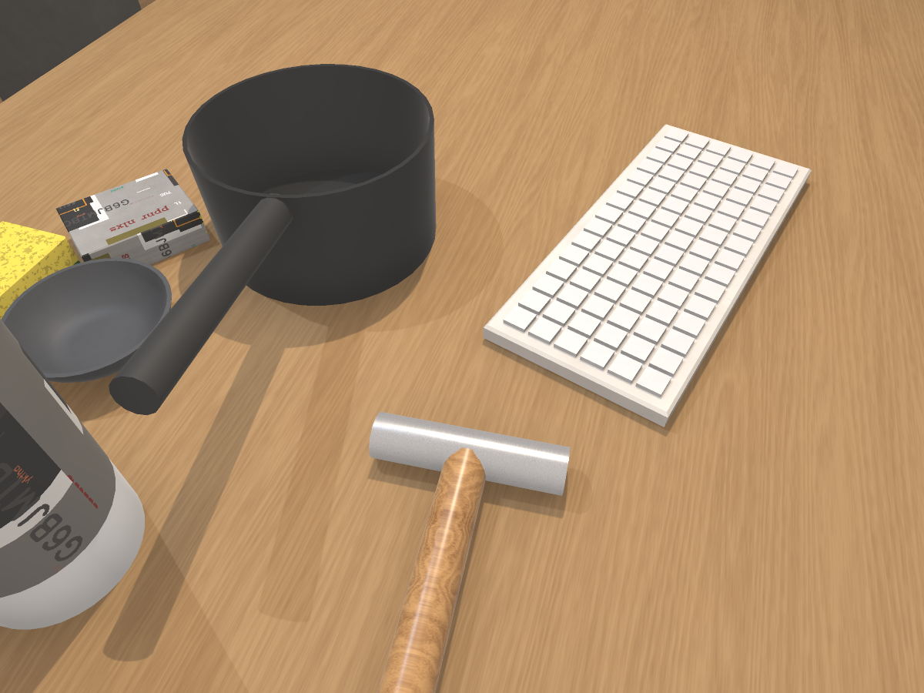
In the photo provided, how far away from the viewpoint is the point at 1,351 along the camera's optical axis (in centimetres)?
25.2

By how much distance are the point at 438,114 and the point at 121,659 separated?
0.51m

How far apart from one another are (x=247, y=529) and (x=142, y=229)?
9.88 inches

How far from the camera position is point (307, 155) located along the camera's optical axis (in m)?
0.56

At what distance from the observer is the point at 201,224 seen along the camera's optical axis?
19.96 inches

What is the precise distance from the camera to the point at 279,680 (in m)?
0.31

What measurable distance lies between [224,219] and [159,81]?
359 mm

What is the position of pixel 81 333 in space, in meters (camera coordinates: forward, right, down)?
(0.452, -0.259, -0.009)

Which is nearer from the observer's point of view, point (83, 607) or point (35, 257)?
point (83, 607)

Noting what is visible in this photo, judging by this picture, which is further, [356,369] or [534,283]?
[534,283]

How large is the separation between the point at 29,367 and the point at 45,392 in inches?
0.52

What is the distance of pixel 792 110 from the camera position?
0.64 metres

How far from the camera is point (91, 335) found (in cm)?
45.1

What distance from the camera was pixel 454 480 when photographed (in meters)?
0.35

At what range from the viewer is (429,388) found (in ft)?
1.39

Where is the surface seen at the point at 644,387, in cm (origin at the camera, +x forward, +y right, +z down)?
(40.0, 11.0, 2.5)

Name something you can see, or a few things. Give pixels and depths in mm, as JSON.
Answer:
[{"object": "box", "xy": [135, 221], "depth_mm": 491}, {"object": "pot", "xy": [323, 231], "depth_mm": 421}]

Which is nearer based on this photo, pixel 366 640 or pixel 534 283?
pixel 366 640
